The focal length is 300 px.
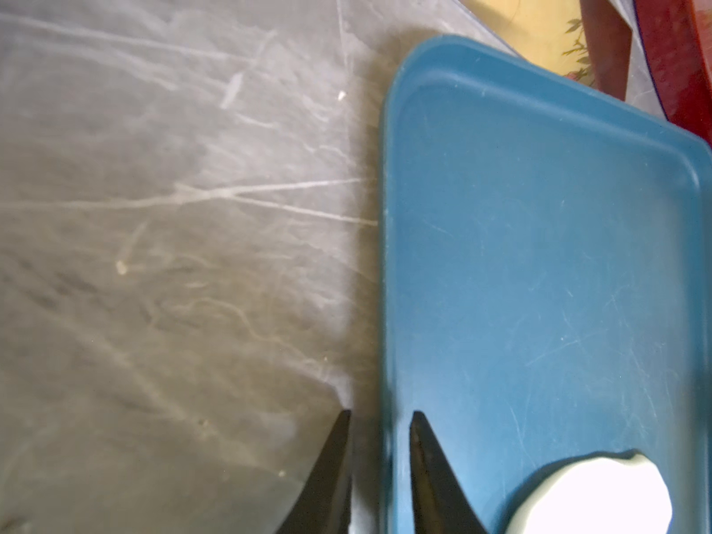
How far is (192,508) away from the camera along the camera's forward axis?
0.08 m

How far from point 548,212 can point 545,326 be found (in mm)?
50

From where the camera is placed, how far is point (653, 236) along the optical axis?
16.6 centimetres

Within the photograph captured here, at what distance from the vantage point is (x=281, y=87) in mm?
92

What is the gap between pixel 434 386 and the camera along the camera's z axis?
110mm

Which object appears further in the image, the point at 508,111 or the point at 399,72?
the point at 508,111

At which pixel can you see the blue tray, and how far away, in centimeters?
[548, 231], 13.3 centimeters

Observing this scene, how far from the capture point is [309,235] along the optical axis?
9.6cm

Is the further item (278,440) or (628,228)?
(628,228)

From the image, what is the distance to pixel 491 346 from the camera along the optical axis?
12.0 centimetres

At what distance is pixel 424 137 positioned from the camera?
112mm

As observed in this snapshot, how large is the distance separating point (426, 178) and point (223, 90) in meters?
0.07

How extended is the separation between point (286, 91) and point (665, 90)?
0.836ft

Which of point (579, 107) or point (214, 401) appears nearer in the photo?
point (214, 401)

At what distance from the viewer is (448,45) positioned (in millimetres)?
108

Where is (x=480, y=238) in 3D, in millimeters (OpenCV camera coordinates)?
(52, -11, 119)

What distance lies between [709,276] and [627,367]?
4.43 inches

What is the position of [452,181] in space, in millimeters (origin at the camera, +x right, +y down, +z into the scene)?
(39, -32, 115)
